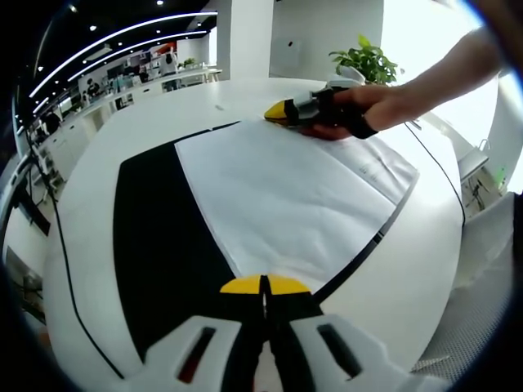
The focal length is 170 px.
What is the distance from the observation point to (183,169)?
0.21 metres

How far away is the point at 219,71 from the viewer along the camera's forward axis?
183.0 centimetres

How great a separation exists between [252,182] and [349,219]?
112 millimetres

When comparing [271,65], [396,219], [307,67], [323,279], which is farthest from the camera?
[271,65]

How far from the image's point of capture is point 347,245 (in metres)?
0.14

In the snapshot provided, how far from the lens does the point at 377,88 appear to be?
166 millimetres

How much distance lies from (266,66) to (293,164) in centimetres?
306.9

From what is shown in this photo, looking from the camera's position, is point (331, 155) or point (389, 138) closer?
point (331, 155)

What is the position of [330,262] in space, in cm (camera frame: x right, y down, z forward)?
(5.6, 5.6, 12.9)

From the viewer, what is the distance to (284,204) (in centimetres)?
17.2

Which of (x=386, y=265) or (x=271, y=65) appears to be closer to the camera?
(x=386, y=265)

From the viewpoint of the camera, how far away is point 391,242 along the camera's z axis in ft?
0.47

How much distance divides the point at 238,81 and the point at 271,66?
2899 mm

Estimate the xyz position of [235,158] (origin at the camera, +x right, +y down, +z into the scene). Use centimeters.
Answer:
(-3.8, -5.0, 22.7)

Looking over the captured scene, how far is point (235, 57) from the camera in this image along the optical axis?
1984 millimetres

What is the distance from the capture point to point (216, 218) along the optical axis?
15.9 centimetres

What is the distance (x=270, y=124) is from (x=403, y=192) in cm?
25.6
